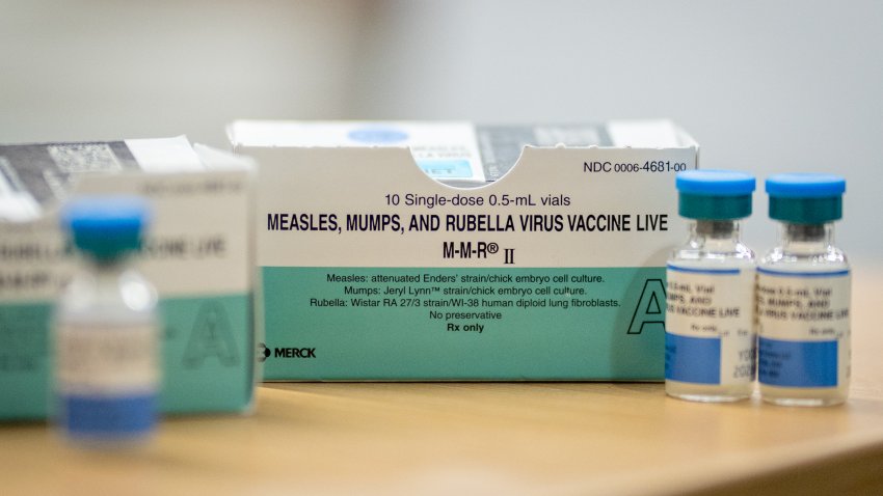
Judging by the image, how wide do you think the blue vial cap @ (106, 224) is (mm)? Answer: Somewhere near 13 mm.
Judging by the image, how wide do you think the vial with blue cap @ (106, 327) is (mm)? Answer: Somewhere near 16 mm.
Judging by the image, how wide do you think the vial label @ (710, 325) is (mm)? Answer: Somewhere near 16 mm.
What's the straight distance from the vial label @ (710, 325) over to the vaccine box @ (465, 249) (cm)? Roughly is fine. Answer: 5 cm or so.
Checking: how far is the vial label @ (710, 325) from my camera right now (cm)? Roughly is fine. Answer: It's about 30 cm away.
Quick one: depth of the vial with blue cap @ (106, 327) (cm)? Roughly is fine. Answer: Depth: 25 cm.
